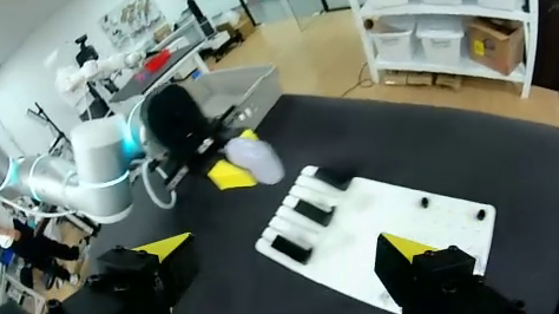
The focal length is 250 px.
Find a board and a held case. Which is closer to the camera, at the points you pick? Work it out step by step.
Board: at (427, 217), depth ≈ 27.2 cm
Held case: at (252, 158), depth ≈ 21.5 cm
Compare the depths: 21.5 < 27.2
Closer to the camera: held case
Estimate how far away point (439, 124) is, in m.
0.365
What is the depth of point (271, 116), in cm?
56.4
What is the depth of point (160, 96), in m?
0.251
